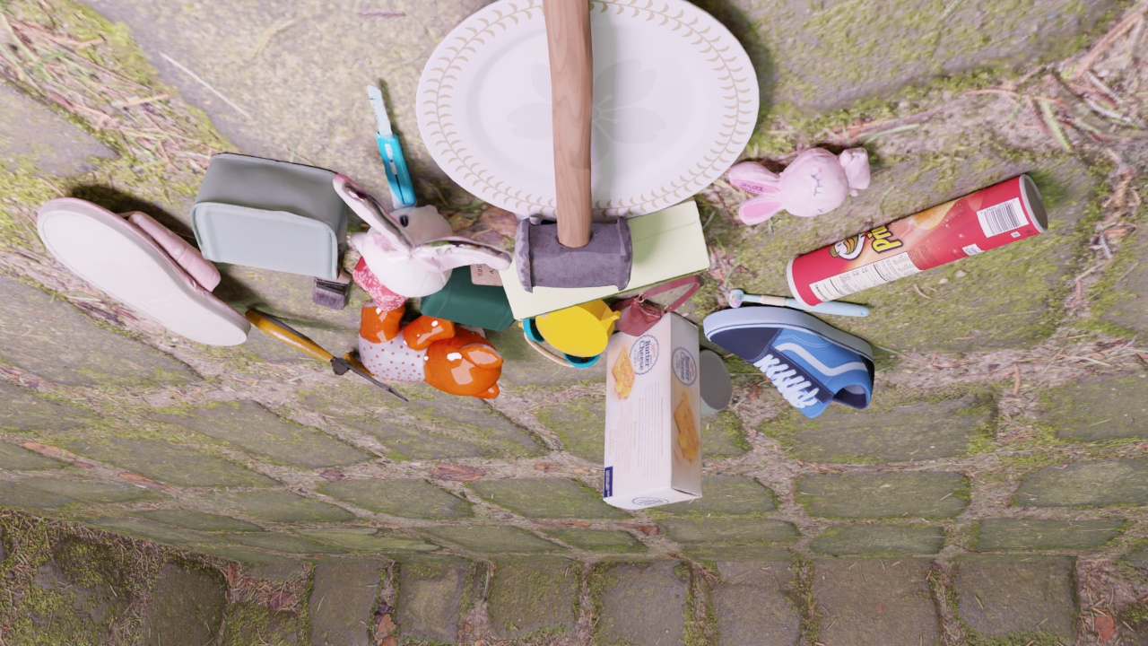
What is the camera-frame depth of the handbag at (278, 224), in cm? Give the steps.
Edges: (193, 204), (346, 228)
Real size across the line of sight ≈ 13.9 cm
Size in the image = √((346 − 193)² + (228 − 204)²) = 155 px
Focal length ≈ 820 px
Depth = focal length × real size ÷ size in the image = 820 × 13.9 ÷ 155 = 73.5 cm
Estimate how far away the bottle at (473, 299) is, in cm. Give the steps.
Edges: (422, 297), (514, 320)
Real size across the line of sight ≈ 9.8 cm
Size in the image = √((514 − 422)² + (320 − 297)²) = 95 px
Depth = focal length × real size ÷ size in the image = 820 × 9.8 ÷ 95 = 84.6 cm
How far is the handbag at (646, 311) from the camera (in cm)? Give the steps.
Edges: (615, 323), (698, 289)
Real size across the line of sight ≈ 9.8 cm
Size in the image = √((698 − 615)² + (323 − 289)²) = 90 px
Depth = focal length × real size ÷ size in the image = 820 × 9.8 ÷ 90 = 89.3 cm
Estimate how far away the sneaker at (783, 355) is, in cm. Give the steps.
Edges: (705, 317), (872, 395)
Real size across the line of sight ≈ 21.1 cm
Size in the image = √((872 − 705)² + (395 − 317)²) = 184 px
Depth = focal length × real size ÷ size in the image = 820 × 21.1 ÷ 184 = 94.0 cm
